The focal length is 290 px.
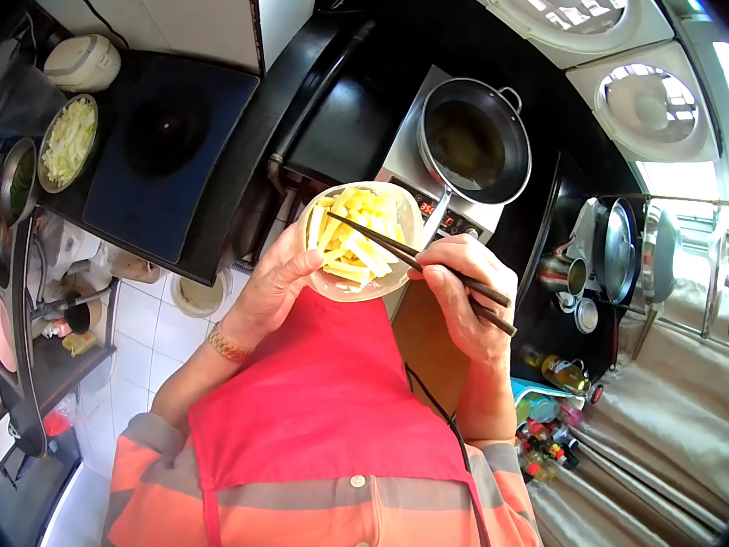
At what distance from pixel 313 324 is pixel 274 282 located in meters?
0.14

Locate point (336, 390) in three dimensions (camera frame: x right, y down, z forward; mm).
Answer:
(-30, 124, 283)

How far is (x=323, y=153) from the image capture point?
1.67 m

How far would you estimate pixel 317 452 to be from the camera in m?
0.18

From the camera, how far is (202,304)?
1228mm

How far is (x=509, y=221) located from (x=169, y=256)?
100.4 cm

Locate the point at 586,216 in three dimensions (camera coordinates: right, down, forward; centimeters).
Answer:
(70.9, -19.0, 69.1)

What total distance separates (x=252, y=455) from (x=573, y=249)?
0.97m

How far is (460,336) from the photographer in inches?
9.00

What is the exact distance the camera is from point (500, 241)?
91.8 centimetres

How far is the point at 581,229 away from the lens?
0.71 meters

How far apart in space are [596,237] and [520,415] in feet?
2.02

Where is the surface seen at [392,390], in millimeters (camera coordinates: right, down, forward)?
(34, 139, 318)

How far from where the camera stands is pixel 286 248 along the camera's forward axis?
336mm

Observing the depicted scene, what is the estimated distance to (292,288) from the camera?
1.217ft

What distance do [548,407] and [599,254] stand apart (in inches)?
20.71

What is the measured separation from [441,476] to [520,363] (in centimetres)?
84.0

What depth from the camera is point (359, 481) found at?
0.17 metres
